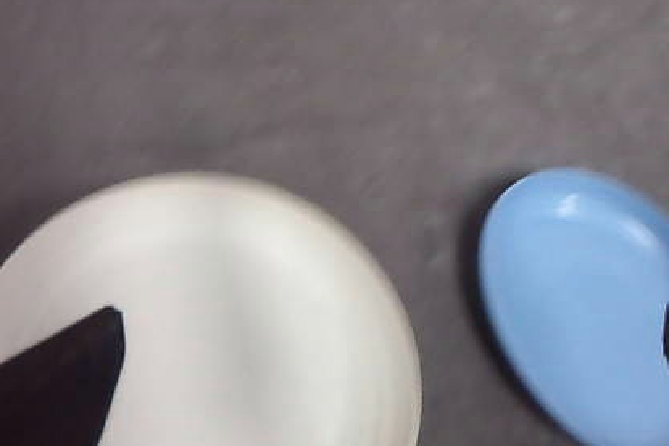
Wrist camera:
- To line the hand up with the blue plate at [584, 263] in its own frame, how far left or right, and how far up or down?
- 5.0 inches right; 7.0 inches down.
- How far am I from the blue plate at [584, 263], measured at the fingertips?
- About 15.7 inches.
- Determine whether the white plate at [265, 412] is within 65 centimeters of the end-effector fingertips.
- Yes
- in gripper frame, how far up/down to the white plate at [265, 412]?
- 6.9 inches down.
